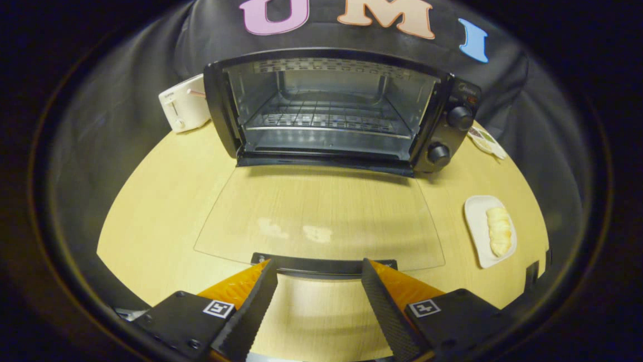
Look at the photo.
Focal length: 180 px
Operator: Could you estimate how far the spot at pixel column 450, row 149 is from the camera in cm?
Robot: ~22.2 cm.
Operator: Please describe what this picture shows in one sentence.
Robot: A fisheye view shows a two-fingered gripper facing an open black toaster oven on a light wooden table, with a white plate holding a pale, bread-like item to the right and colourful letters on a dark backdrop behind.
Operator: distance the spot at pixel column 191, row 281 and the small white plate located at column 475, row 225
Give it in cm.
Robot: ~43.8 cm.
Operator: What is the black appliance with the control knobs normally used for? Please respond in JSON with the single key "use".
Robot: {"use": "toasting, baking or reheating food"}
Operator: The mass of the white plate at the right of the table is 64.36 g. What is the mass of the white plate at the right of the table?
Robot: The mass of the plate is 64.36 g.
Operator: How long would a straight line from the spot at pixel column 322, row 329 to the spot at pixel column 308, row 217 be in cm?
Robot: ~16.1 cm.
